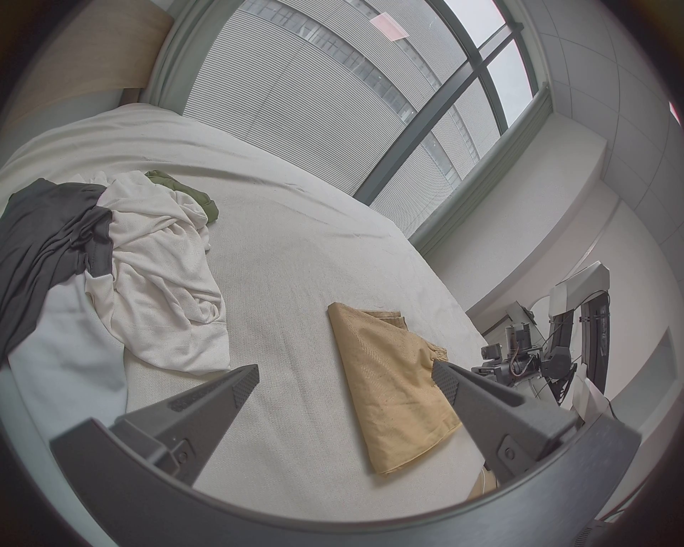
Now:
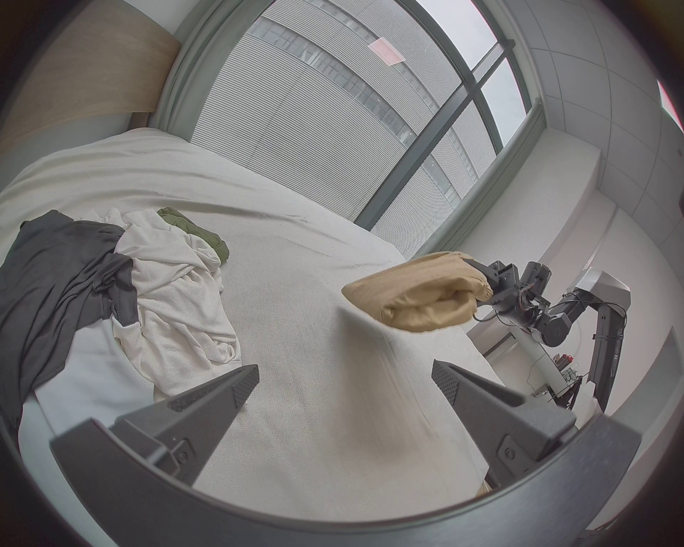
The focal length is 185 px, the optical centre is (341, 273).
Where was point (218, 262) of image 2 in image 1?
[204, 218]
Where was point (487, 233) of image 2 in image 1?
[488, 214]
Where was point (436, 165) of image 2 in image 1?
[437, 144]
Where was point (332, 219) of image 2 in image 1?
[330, 191]
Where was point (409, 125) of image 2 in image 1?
[410, 103]
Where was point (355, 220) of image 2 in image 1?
[353, 195]
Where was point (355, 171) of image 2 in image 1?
[354, 143]
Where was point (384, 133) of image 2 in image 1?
[385, 105]
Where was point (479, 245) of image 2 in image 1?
[478, 226]
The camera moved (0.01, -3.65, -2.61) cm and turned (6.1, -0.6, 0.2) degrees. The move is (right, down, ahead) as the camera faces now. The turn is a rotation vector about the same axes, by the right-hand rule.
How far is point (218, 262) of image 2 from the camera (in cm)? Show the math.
Match in image 1: (204, 218)
Lens distortion: too large to triangulate
Estimated depth ≈ 25.7 cm
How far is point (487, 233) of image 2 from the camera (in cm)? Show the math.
Match in image 1: (488, 214)
Lens distortion: too large to triangulate
Estimated depth ≈ 161.2 cm
